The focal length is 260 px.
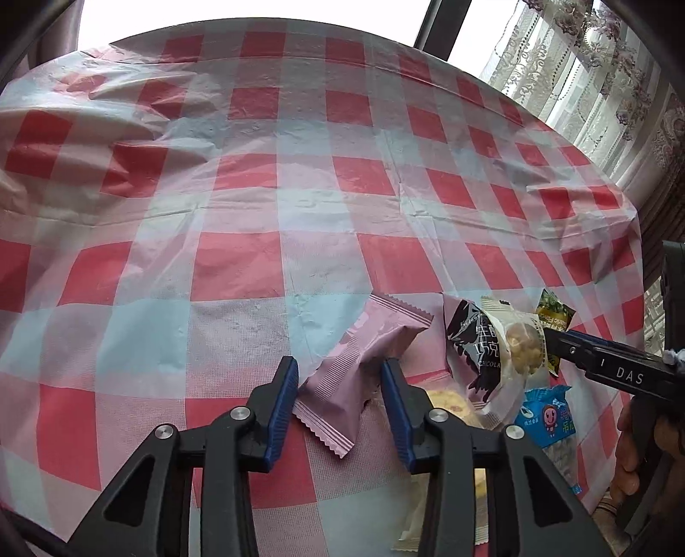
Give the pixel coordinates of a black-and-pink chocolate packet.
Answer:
(475, 347)

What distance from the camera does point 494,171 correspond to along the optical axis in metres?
0.31

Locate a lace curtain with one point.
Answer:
(599, 86)

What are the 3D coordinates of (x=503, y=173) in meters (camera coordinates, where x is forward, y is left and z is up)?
(0.317, -0.255, 0.189)

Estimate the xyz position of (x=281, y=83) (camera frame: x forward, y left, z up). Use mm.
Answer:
(237, 68, 257)

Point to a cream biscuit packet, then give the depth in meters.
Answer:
(519, 343), 0.151 meters

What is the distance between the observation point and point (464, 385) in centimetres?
13.5

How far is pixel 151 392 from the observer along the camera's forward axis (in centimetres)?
10.2

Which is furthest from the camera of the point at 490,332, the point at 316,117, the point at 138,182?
the point at 316,117

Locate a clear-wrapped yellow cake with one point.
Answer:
(449, 405)

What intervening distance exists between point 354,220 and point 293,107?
0.568 ft

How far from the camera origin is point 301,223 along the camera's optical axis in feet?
0.62

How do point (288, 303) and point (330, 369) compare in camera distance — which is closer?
point (330, 369)

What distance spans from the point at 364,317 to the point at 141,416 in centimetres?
12.9

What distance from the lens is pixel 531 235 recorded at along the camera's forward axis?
287 mm

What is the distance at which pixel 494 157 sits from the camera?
0.32 metres

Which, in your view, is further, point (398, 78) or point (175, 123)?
point (398, 78)

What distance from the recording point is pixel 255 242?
169 millimetres

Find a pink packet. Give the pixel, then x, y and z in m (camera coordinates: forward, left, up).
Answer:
(363, 356), at (0.119, -0.012, -0.028)

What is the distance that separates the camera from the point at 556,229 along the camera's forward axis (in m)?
0.29

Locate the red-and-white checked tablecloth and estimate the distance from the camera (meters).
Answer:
[300,193], 0.209 meters

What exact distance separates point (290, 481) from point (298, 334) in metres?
0.08

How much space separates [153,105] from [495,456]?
373 millimetres
